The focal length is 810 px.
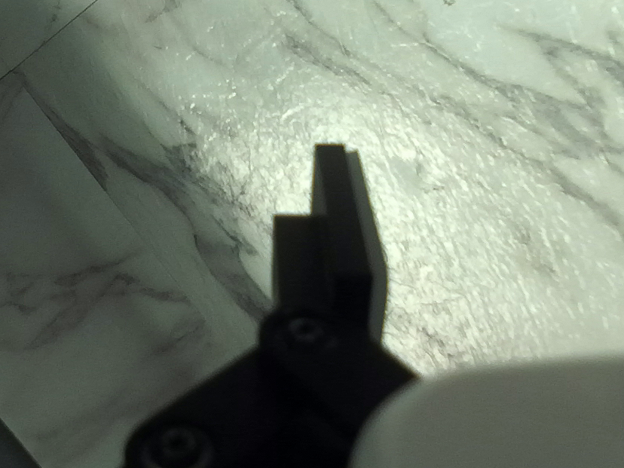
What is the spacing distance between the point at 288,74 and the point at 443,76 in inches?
2.82

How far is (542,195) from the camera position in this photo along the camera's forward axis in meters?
0.388

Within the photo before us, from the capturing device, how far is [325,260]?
114mm

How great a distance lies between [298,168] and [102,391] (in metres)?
0.183

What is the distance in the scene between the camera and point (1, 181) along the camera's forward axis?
427 millimetres

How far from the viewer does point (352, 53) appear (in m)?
0.374

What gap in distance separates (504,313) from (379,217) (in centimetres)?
7.8

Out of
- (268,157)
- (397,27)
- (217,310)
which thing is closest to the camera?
(397,27)

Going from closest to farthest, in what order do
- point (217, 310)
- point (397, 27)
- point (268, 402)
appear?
point (268, 402)
point (397, 27)
point (217, 310)

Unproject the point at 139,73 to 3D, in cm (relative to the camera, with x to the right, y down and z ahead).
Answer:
(-8.6, -8.0, 39.3)

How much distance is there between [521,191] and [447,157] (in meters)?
0.038

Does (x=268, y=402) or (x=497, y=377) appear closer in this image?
(x=497, y=377)

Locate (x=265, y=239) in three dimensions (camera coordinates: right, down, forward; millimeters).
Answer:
(-24, 3, 418)

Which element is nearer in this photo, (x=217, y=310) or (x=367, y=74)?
(x=367, y=74)

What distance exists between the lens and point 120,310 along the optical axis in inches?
17.62

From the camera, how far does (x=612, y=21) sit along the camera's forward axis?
354mm

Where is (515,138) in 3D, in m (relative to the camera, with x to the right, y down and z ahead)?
(0.093, -0.044, 0.380)

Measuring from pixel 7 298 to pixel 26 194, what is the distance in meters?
0.067

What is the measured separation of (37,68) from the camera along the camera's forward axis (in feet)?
1.310

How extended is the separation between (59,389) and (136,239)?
114 millimetres

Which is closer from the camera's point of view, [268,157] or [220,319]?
[268,157]

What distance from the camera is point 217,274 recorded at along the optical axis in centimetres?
43.0

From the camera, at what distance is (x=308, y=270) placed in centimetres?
12.1
